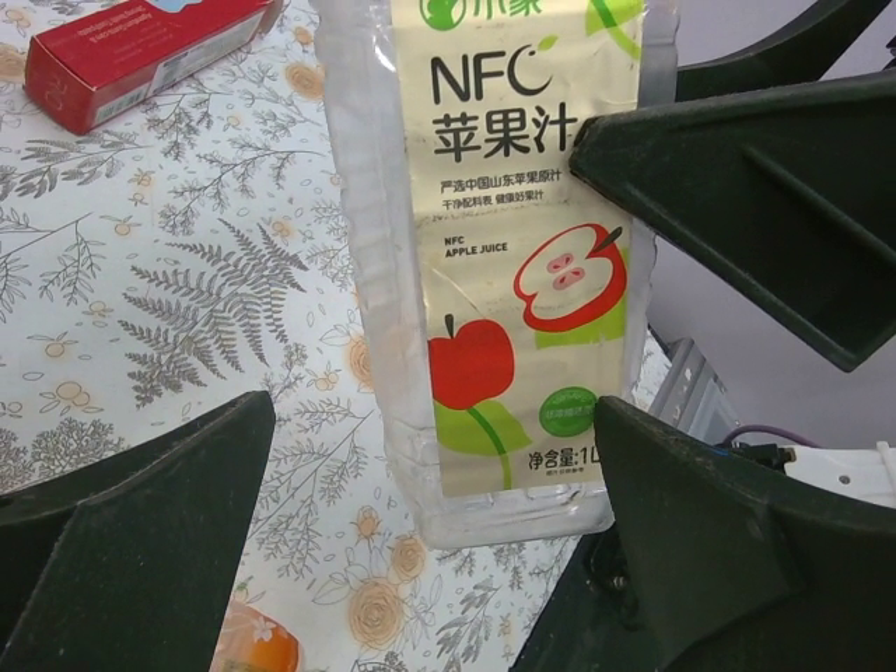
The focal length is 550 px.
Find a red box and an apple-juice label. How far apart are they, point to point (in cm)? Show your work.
Red box: at (104, 62), depth ≈ 32.3 cm
Apple-juice label: at (521, 248), depth ≈ 12.9 cm
Difference across the image ≈ 26.1 cm
Depth difference = 32.3 - 12.9 = 19.4 cm
Total distance = sqrt(difference across the image^2 + depth difference^2) = sqrt(26.1^2 + 19.4^2) = 32.5 cm
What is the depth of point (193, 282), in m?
0.357
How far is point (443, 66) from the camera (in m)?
0.112
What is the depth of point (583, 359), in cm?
14.2
